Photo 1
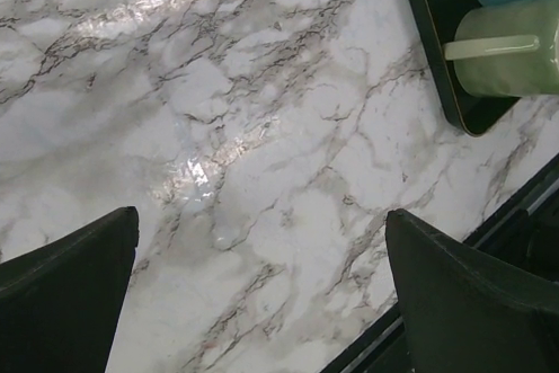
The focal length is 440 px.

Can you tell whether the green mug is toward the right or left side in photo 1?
Right.
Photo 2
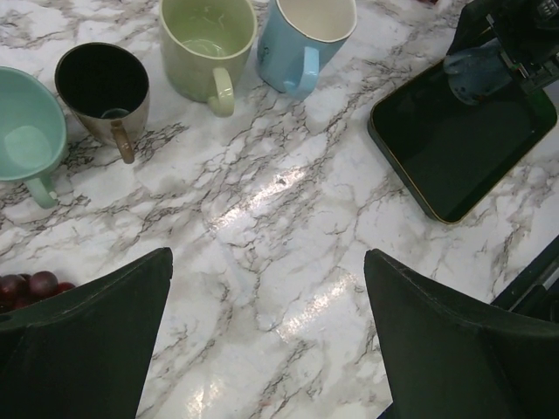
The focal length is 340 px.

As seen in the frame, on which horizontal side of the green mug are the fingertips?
Right.
